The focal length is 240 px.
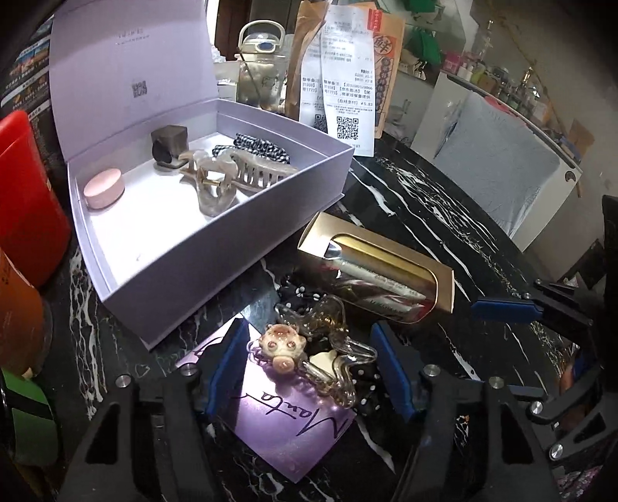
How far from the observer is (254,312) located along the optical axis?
0.148 m

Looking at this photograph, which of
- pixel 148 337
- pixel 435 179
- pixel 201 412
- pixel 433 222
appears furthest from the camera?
pixel 435 179

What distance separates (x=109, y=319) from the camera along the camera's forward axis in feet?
0.394

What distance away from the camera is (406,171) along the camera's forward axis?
313 millimetres

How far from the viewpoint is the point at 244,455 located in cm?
9.3

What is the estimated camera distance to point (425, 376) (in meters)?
0.070

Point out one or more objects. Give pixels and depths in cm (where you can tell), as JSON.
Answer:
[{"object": "pink round case", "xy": [104, 189]}, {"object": "dark cube", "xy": [170, 143], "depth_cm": 20.0}, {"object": "gold box", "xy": [379, 278], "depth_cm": 13.1}, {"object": "clear hair clip", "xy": [331, 316]}, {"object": "purple card", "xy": [286, 421], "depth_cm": 9.7}, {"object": "black-and-white checked band", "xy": [263, 149]}]

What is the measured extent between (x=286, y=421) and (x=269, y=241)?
0.394 feet

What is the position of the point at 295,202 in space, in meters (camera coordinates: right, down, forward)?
(-0.009, -0.043, 0.168)

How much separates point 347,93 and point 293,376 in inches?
12.91

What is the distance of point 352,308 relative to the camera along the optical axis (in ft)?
0.495

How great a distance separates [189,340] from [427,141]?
6.032ft

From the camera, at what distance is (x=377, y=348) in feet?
0.341

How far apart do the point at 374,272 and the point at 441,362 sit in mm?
91

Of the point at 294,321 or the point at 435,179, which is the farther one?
the point at 435,179

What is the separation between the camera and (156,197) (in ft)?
0.636

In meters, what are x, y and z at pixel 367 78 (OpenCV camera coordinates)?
(0.083, -0.254, 0.248)

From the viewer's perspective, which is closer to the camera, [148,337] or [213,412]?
[213,412]
